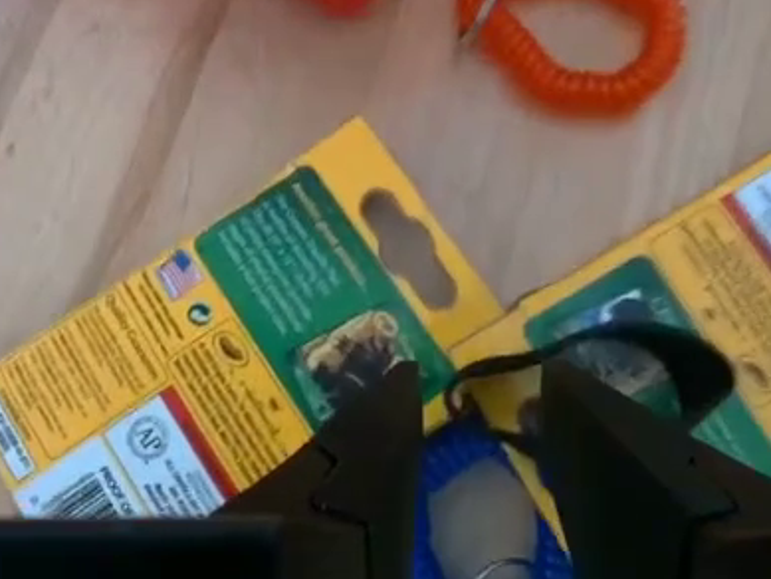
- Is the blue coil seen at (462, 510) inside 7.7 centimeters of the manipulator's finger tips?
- yep
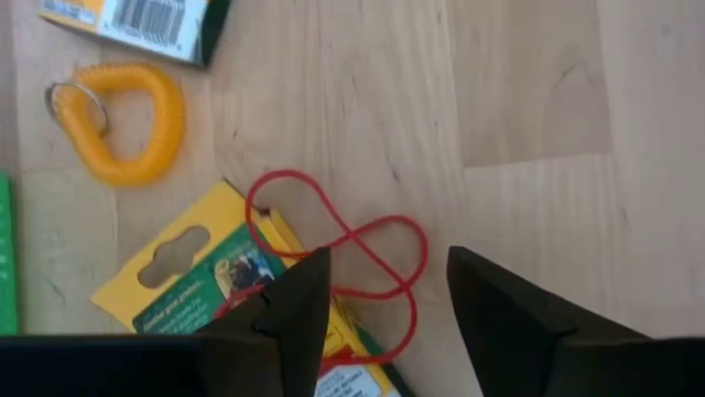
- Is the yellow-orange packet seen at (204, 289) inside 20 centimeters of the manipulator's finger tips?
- yep
